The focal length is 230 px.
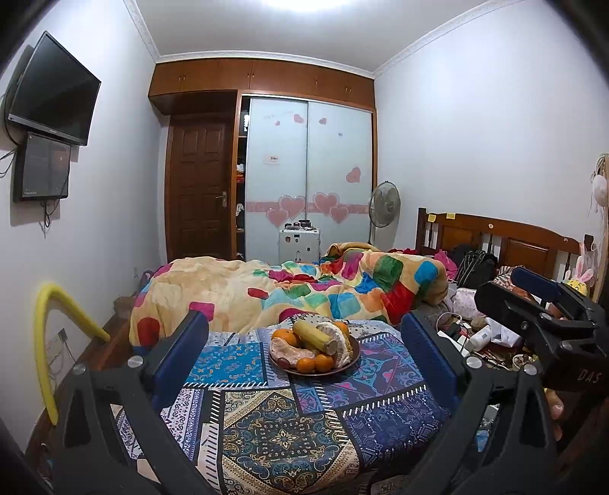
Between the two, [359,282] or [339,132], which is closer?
[359,282]

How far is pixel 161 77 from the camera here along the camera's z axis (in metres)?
1.653

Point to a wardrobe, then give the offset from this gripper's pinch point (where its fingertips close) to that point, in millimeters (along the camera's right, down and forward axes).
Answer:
(308, 183), offset (36, -669, 2200)

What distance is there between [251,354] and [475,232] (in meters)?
1.524

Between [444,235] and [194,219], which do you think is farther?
[194,219]

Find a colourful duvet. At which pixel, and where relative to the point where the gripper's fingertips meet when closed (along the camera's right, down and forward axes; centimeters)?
(305, 289), offset (-0.1, 14.6, 82.0)

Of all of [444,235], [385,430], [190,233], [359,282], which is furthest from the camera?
[190,233]

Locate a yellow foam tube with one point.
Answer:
(40, 342)

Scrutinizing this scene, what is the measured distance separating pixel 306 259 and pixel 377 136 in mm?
1645

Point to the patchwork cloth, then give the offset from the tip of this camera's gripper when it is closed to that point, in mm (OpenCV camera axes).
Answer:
[282, 430], offset (-33, 234, 130)

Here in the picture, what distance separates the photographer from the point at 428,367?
3.30 inches

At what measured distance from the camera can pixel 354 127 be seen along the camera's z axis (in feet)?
7.654

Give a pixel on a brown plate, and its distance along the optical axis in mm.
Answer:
[354,360], 413 mm

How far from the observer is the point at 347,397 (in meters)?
0.334

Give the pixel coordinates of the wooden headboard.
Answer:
(506,238)

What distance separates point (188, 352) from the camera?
0.091 meters

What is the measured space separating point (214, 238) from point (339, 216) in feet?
4.996

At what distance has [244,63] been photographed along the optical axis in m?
1.867

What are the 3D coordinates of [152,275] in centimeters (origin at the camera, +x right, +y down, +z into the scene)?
(-155.3, 30.1, 199.3)

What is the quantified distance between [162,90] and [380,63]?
2.390 meters

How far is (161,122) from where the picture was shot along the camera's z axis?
2.239 m

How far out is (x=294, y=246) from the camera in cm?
202.4

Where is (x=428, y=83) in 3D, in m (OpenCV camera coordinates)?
(1.076, -1.410, 1.466)
